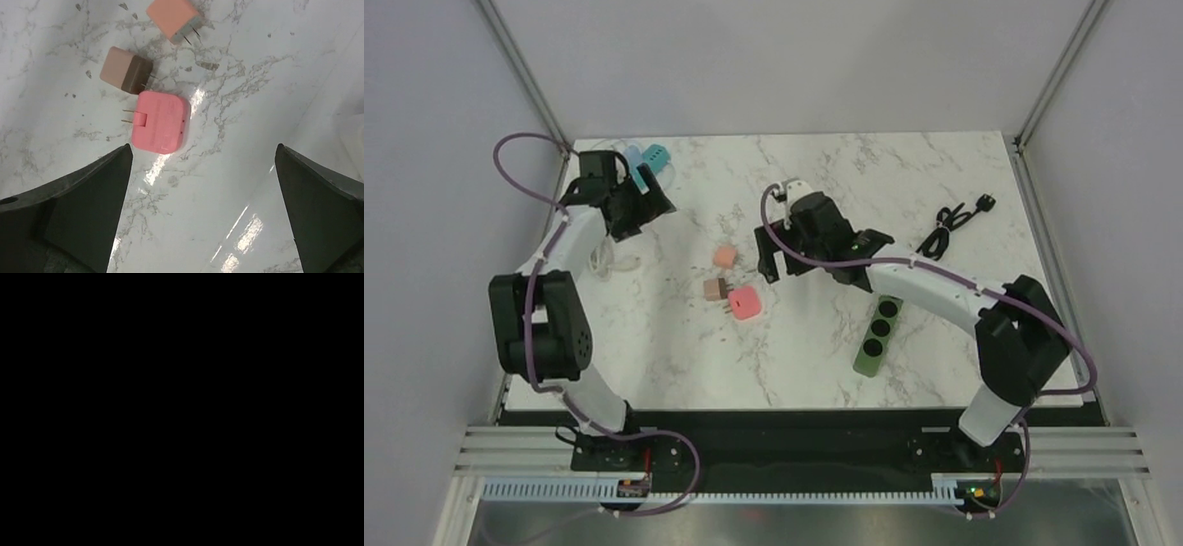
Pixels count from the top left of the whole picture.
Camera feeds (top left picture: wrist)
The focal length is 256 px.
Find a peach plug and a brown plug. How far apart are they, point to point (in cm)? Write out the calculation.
Peach plug: at (171, 13), depth: about 25.9 cm
Brown plug: at (125, 70), depth: about 27.1 cm
Difference across the image: about 7.6 cm
Depth difference = 27.1 - 25.9 = 1.2 cm
Straight-line distance = sqrt(difference across the image^2 + depth difference^2) = sqrt(7.6^2 + 1.2^2) = 7.7 cm
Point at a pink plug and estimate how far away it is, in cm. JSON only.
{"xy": [160, 122], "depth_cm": 27.4}
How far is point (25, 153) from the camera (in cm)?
33.3
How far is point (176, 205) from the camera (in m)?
0.29
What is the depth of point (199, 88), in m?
0.28
